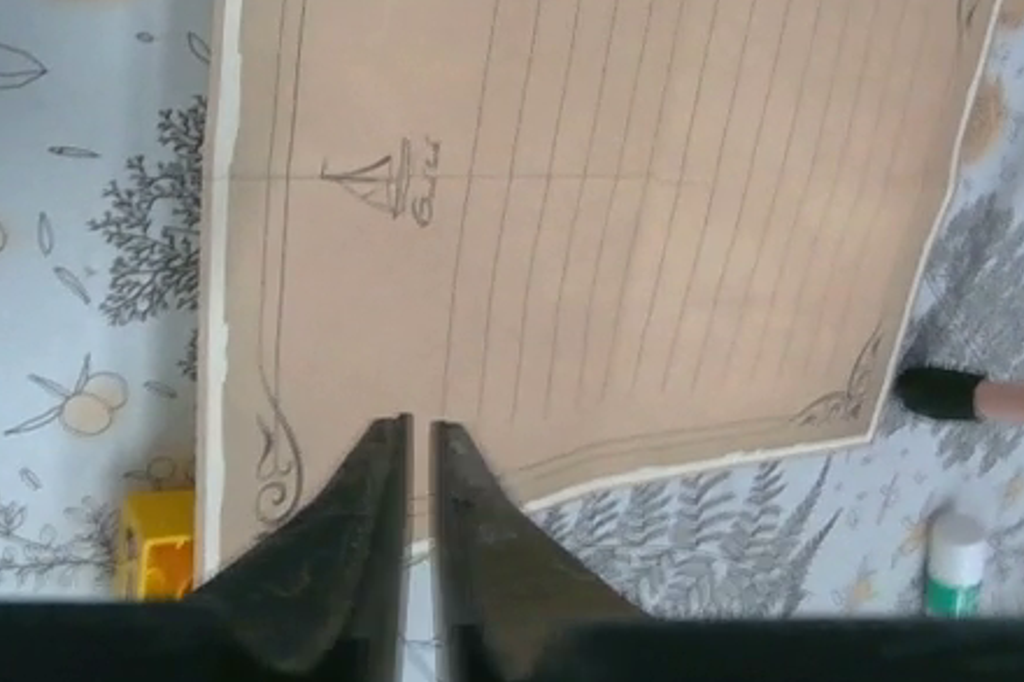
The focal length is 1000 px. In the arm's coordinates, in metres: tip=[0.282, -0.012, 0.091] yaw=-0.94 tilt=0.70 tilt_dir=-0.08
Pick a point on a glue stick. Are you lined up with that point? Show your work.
Glue stick: pixel (957, 543)
Where the gripper would land, going straight down: (262, 307)
Error right in the image ~ 0.274 m
Error up in the image ~ -0.145 m
Image right, in the arm's axes = (cos(yaw), sin(yaw)) = (cos(-0.94), sin(-0.94)) = (0.590, -0.808)
Image up, in the arm's axes = (-sin(yaw), cos(yaw)) = (0.808, 0.590)
Move = error right * image right + error up * image up = 0.274 * (0.590, -0.808) + (-0.145) * (0.808, 0.590) = (0.044, -0.307) m
New position = tip + move = (0.282, -0.012) + (0.044, -0.307) = (0.326, -0.319) m
Length of the move = sqrt(0.044**2 + (-0.307)**2) = 0.310 m
Lined up (within 0.02 m)? 0.310 >= 0.02, so no
